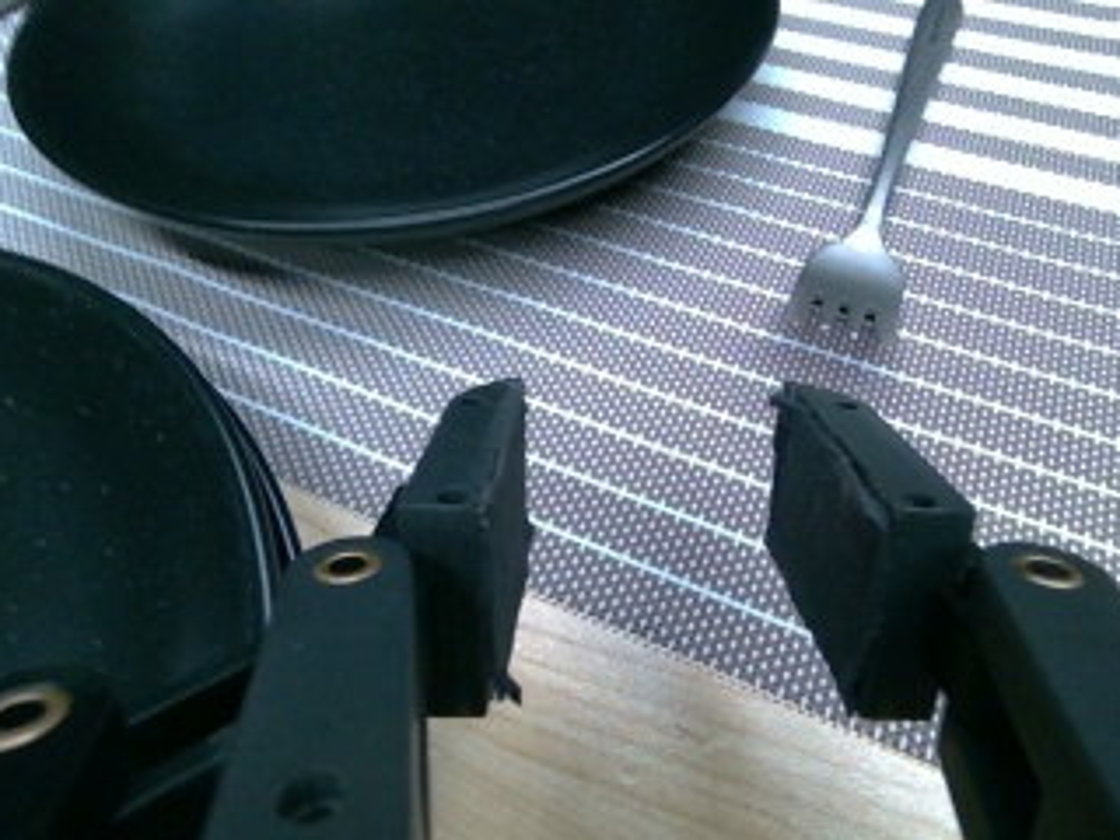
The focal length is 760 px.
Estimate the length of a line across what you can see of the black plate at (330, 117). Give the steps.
Real size: about 16.4 cm
Edges: (19, 119), (705, 119)
Apparent size = 705 - 19 = 686 px
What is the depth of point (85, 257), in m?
0.193
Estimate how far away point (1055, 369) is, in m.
0.164
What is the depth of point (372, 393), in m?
0.165
